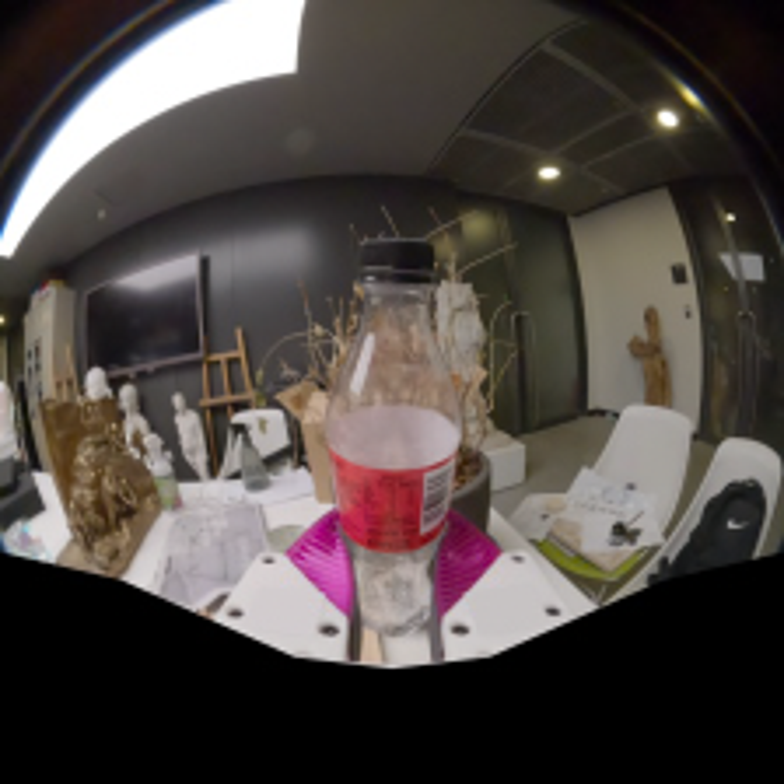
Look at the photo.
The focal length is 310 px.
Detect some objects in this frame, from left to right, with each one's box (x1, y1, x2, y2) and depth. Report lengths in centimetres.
- white mannequin figurine: [144, 434, 172, 476], 60.8 cm
- white mannequin figurine: [172, 392, 210, 480], 192.4 cm
- wooden easel: [200, 329, 256, 472], 211.9 cm
- cardboard box: [301, 392, 336, 504], 69.3 cm
- gray plant pot: [452, 452, 490, 532], 33.0 cm

